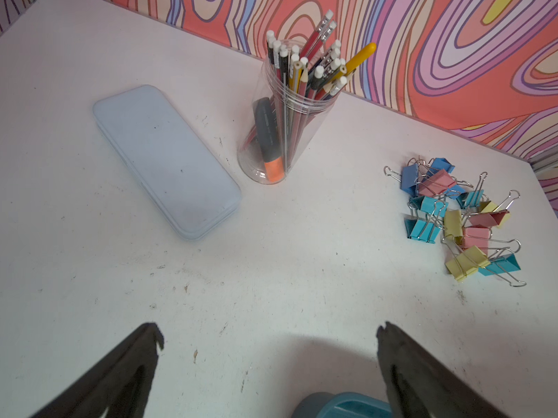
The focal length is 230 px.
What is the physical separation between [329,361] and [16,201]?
38.1cm

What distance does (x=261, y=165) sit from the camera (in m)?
0.331

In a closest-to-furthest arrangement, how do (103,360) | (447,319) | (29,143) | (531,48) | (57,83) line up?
(103,360), (29,143), (57,83), (447,319), (531,48)

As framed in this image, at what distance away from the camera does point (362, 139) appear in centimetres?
46.8

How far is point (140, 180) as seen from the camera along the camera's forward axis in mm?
259

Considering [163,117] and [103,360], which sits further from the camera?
[163,117]

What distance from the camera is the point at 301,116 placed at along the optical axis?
24.6 centimetres

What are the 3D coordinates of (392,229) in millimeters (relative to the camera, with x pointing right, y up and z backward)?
(188, -32, -401)

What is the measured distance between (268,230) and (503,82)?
60.3 centimetres

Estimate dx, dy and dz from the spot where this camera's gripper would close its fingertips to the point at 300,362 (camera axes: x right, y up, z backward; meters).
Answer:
(0.029, -0.113, -0.173)

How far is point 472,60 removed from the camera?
1.598 feet

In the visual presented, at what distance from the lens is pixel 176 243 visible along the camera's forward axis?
10.65 inches

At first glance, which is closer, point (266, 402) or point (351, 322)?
point (266, 402)

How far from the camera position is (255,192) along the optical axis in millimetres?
336

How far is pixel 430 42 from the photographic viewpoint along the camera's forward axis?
0.463 m

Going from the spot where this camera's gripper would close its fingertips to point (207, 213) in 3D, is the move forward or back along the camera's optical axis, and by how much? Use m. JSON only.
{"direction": "forward", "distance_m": 0.172}

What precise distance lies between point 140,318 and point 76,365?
2.26 inches

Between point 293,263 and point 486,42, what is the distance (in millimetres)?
540

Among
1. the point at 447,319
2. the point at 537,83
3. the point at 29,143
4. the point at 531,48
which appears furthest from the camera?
the point at 537,83

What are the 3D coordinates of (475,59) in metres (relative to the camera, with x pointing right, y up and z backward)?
(0.390, 0.281, -0.485)

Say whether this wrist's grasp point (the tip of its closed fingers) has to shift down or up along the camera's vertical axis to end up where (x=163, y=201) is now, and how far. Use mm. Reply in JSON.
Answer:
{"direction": "up", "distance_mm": 57}

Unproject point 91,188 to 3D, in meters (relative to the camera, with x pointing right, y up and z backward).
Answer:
(-0.219, 0.023, -0.261)

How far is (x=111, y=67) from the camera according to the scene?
334mm

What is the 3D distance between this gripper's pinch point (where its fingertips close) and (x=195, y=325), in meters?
0.184

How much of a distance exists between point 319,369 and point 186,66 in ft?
1.509

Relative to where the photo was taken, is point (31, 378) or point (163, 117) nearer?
point (31, 378)

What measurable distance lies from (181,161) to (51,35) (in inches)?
11.20
